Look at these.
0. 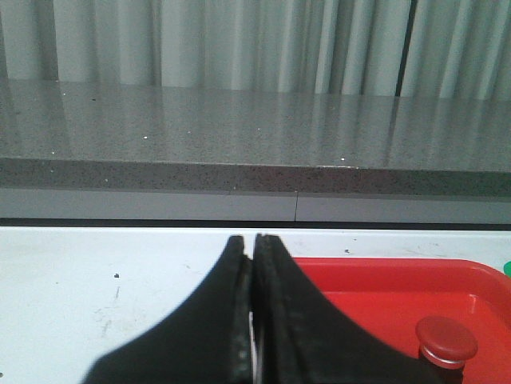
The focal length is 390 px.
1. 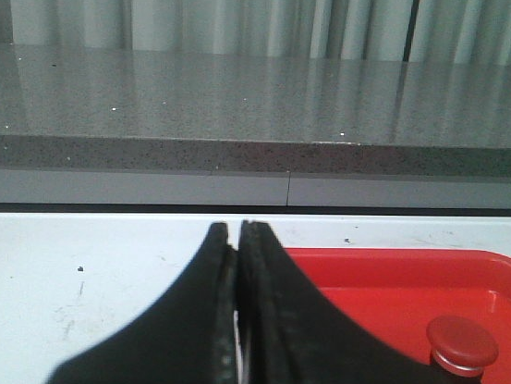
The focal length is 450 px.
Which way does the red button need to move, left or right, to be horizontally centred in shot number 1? left
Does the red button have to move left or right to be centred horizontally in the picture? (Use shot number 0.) left
